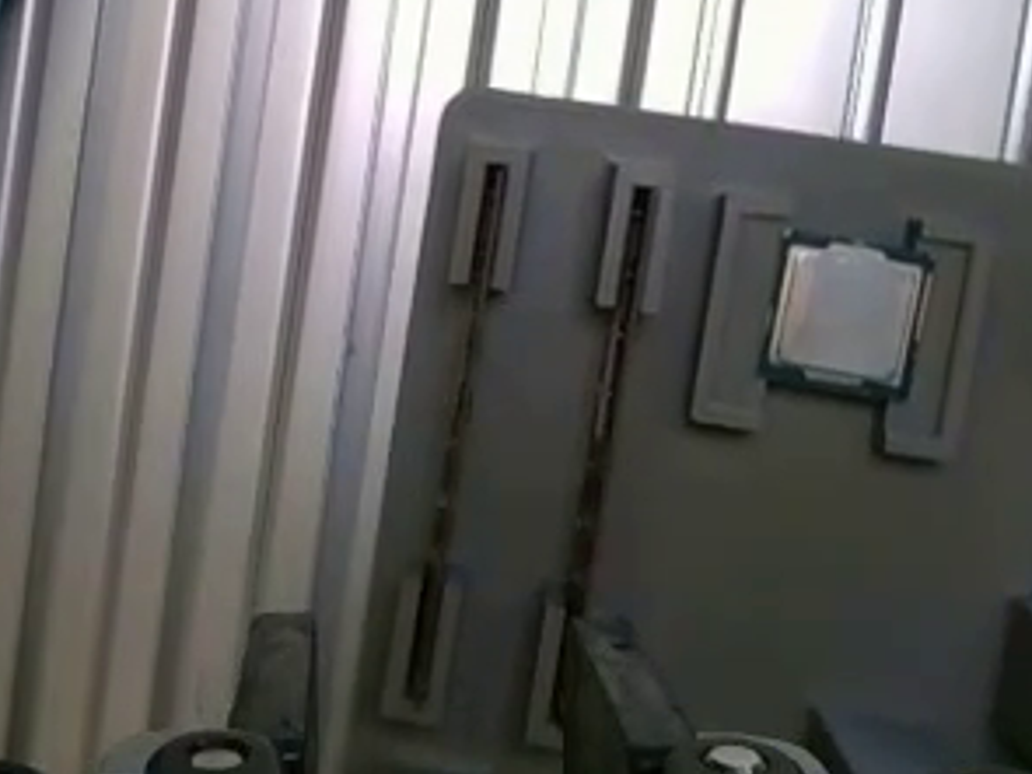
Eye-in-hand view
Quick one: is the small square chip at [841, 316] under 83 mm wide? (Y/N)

Y

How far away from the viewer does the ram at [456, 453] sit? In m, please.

0.352 m

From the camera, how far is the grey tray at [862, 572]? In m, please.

0.346 m

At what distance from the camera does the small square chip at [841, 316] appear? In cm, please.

33.4 cm

